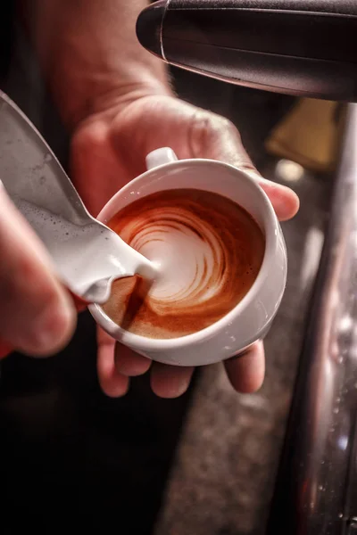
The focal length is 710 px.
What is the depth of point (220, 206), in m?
0.39
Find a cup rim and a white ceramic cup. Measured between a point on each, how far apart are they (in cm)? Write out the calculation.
Cup rim: pixel (236, 309), depth ~ 32.4 cm
White ceramic cup: pixel (257, 296), depth ~ 32.7 cm
Offset in the image plane ~ 1.1 cm
Depth offset = 32.7 - 32.4 = 0.3 cm
Distance = sqrt(offset in the image plane**2 + depth offset**2) = sqrt(1.1**2 + 0.3**2) = 1.1 cm
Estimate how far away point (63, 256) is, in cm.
31.7
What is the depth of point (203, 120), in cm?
44.1
